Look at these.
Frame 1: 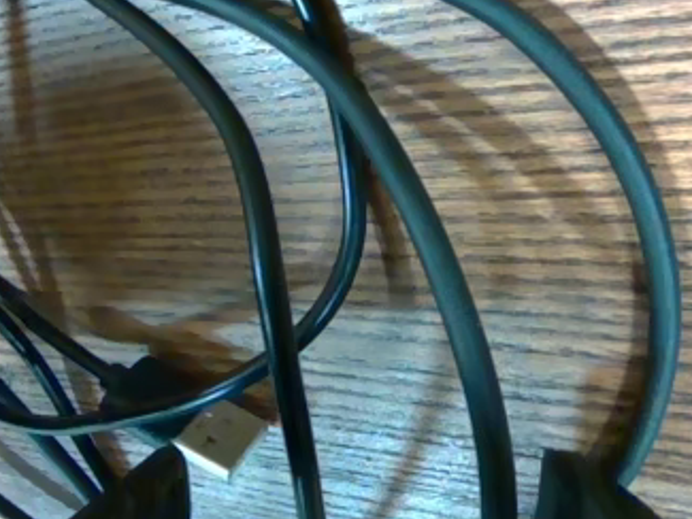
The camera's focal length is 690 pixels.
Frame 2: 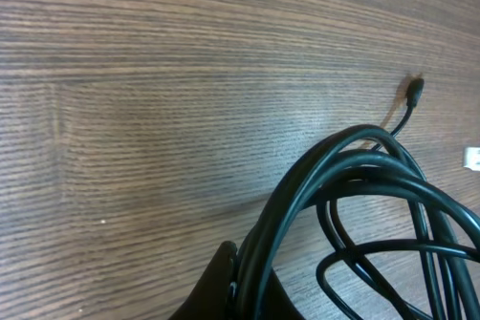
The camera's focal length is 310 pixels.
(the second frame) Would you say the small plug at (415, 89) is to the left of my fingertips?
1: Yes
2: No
2: No
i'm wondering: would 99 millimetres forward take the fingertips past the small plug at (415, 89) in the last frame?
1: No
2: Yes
1: No
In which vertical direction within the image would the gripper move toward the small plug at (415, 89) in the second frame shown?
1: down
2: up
2: up
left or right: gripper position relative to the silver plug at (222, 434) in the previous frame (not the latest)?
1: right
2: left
1: right
